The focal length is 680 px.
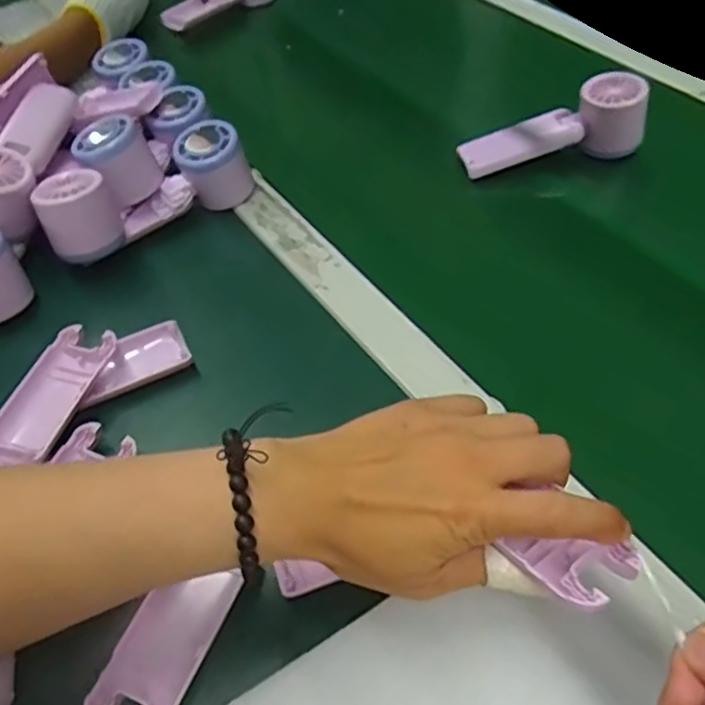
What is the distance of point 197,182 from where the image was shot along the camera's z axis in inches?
22.59

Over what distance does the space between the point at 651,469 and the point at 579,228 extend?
0.842 feet

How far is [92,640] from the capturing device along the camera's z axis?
36.9 centimetres

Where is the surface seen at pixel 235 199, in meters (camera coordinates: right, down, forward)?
(-0.102, -0.134, 0.595)

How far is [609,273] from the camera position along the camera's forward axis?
0.704 metres

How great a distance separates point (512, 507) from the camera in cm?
28.0

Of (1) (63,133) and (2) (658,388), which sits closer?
(1) (63,133)

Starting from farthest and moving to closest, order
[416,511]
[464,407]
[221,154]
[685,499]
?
[685,499] > [221,154] > [464,407] > [416,511]

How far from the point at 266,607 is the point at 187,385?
172 mm

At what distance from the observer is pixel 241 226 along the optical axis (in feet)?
1.922

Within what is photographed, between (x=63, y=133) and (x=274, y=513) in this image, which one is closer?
(x=274, y=513)

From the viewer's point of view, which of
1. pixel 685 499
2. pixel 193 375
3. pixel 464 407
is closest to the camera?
pixel 464 407

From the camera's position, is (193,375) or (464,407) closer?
(464,407)

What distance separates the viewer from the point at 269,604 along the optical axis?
1.244ft

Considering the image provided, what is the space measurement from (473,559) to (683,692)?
9.3 cm

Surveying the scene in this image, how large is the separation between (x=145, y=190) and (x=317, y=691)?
418 millimetres

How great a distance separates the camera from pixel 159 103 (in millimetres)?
608

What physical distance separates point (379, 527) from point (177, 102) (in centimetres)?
48.0

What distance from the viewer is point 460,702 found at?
1.052 feet

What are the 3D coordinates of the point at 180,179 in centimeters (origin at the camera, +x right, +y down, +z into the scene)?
(-14.5, -14.7, 57.7)

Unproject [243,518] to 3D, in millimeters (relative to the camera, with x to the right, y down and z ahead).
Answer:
(-46, 70, 288)

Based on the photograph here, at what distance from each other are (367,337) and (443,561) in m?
0.224

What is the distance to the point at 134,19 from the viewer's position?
0.818 m
